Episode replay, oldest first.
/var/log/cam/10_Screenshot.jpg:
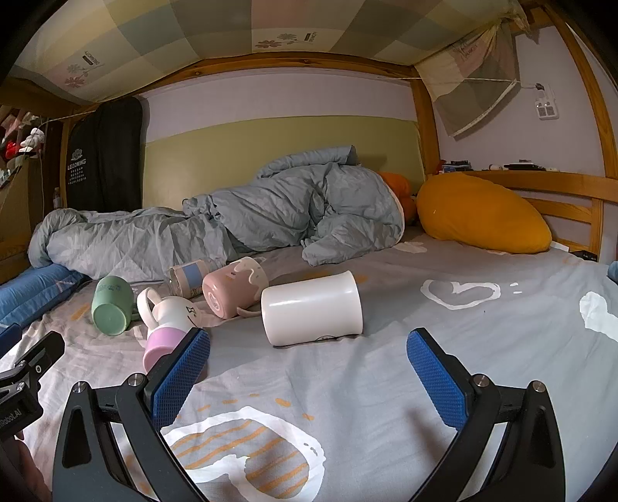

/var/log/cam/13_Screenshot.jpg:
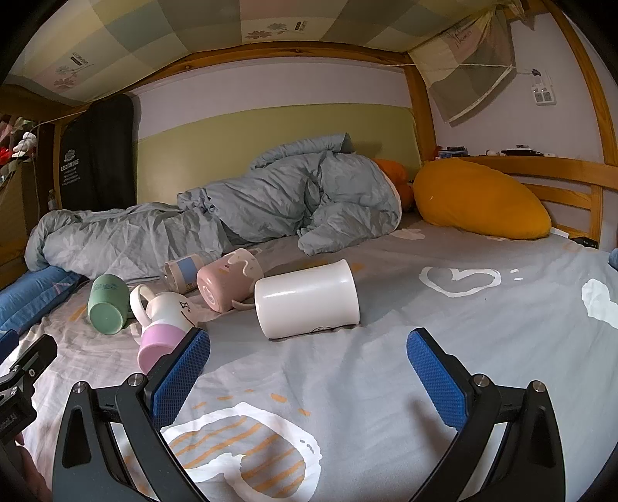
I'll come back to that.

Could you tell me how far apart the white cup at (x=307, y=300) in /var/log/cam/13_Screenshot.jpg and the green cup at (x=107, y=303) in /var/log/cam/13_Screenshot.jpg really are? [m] 0.338 m
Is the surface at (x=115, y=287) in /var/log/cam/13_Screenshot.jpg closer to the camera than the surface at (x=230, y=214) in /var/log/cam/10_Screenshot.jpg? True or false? True
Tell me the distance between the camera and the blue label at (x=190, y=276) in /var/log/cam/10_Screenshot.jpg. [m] 0.457 m
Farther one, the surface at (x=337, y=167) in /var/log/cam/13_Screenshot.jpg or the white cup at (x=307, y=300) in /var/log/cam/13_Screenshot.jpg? The surface at (x=337, y=167) in /var/log/cam/13_Screenshot.jpg
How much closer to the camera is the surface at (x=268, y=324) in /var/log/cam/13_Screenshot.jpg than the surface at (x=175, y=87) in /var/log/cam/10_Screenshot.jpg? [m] 0.519 m
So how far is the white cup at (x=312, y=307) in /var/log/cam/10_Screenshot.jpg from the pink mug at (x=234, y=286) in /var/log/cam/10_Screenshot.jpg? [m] 0.154 m
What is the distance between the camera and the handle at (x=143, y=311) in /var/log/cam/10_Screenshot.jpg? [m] 0.218 m
